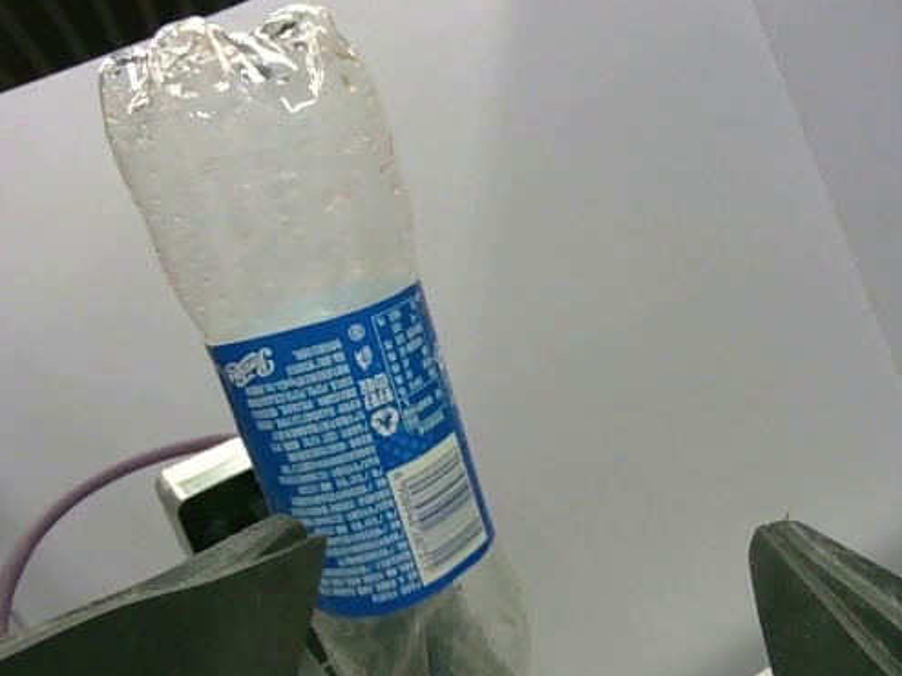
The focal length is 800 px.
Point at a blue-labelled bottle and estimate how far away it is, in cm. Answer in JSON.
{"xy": [245, 123], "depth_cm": 17.2}
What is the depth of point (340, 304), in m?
0.183
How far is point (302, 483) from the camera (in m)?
0.194
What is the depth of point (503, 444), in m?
0.893
